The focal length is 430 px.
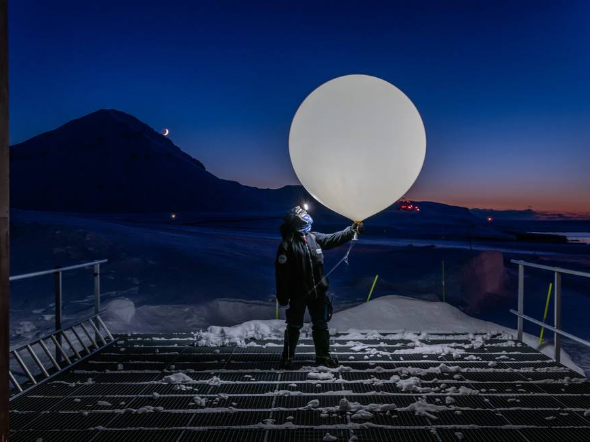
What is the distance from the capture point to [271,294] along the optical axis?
16.2 metres

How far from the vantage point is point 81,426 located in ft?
13.0

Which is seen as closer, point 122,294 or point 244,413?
point 244,413

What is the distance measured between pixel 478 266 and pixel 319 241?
1462 centimetres

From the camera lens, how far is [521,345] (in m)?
6.39

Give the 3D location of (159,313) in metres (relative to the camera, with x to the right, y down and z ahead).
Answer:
(-3.68, 2.51, 11.73)

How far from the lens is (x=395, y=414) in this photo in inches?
158

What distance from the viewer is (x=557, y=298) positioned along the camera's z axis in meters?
5.42

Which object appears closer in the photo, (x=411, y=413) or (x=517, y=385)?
(x=411, y=413)

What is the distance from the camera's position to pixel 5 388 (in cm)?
245

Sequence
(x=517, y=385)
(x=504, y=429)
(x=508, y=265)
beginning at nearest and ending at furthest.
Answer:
(x=504, y=429)
(x=517, y=385)
(x=508, y=265)

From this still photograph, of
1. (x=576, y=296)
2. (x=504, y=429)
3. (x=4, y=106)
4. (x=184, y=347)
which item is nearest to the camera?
(x=4, y=106)

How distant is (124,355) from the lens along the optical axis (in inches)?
243

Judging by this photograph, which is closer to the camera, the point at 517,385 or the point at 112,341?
the point at 517,385

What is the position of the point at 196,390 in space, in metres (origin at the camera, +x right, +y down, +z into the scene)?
(-1.08, 1.87, 4.74)

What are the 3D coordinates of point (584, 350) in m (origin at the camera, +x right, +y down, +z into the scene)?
(10.61, 4.76, 15.29)

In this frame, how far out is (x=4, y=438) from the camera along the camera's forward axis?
2.44 m

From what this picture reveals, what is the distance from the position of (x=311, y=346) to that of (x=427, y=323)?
2653 mm

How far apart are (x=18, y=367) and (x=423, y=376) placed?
9917 millimetres

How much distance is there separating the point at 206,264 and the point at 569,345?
55.0ft

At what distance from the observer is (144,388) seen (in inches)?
191

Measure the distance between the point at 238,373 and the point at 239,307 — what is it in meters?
7.90

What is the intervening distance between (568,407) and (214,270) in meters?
18.6
